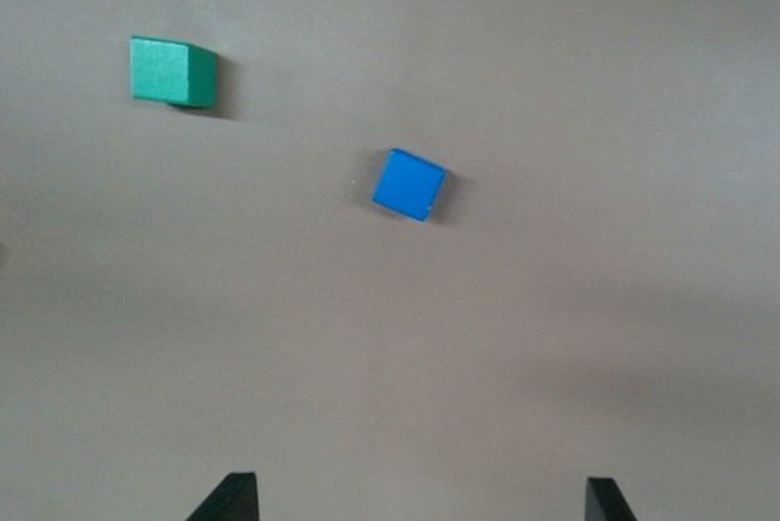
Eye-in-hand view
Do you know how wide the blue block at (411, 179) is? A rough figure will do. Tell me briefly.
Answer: Somewhere near 5 centimeters.
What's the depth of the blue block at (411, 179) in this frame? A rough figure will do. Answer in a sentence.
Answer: I'd estimate 49 centimeters.
